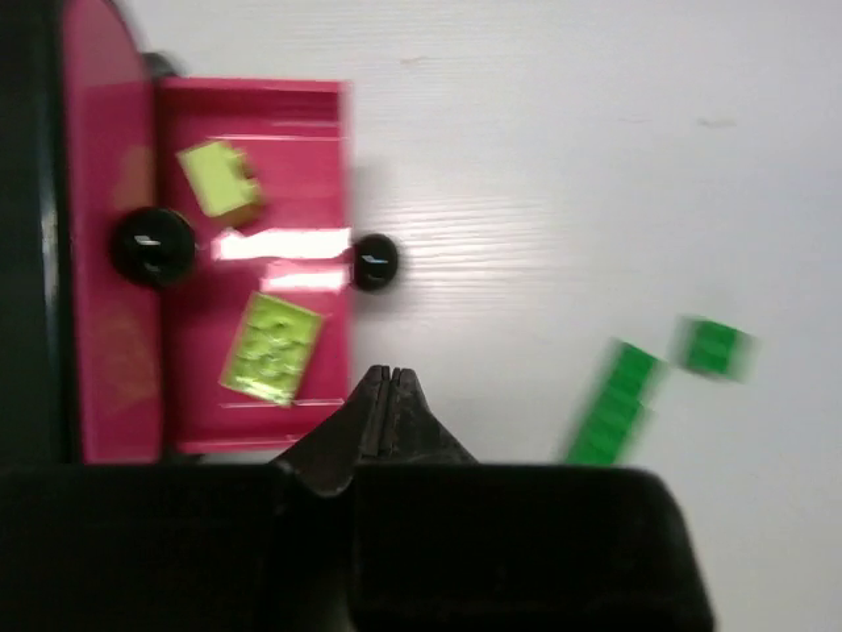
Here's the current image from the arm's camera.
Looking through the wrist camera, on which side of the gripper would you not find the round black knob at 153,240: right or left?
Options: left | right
right

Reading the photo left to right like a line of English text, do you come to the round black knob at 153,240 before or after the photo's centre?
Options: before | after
before

